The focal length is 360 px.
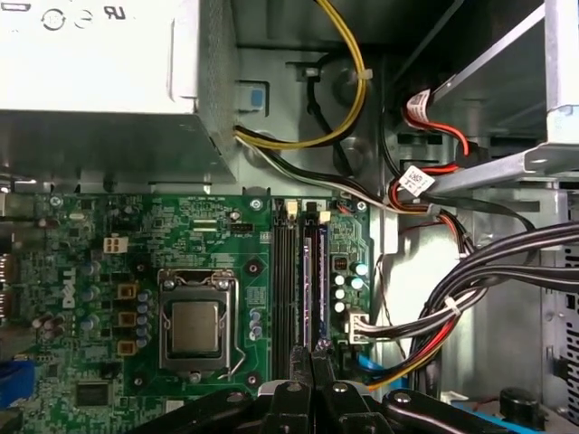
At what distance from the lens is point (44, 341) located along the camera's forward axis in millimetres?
233

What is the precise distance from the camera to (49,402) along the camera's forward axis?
0.761 ft

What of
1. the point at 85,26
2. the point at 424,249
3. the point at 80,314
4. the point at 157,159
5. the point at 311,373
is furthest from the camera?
the point at 424,249

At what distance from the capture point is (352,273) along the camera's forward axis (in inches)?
9.64

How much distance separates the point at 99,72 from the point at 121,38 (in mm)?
12

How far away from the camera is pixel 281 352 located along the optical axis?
0.24m

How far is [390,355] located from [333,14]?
22.1cm

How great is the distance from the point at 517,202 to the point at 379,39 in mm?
138

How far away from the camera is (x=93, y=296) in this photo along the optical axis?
9.25 inches

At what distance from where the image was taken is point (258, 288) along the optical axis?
0.802 feet

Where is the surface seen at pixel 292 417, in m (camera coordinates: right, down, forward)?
(0.001, 0.048, 0.087)

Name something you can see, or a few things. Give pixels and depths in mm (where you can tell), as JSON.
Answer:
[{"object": "green motherboard", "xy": [109, 235], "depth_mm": 238}, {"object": "yellow cable", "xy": [361, 91]}, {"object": "CPU socket", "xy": [194, 326], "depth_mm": 234}, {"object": "grey power supply", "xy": [91, 63], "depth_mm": 102}]

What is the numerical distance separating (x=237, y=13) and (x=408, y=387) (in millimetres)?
244

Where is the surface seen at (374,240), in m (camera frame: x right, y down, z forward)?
(0.062, 0.014, 0.259)

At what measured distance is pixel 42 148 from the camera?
148 millimetres

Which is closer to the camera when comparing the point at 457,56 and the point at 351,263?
the point at 457,56

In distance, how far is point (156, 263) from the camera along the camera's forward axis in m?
0.24

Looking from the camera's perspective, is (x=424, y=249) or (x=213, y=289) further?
(x=424, y=249)
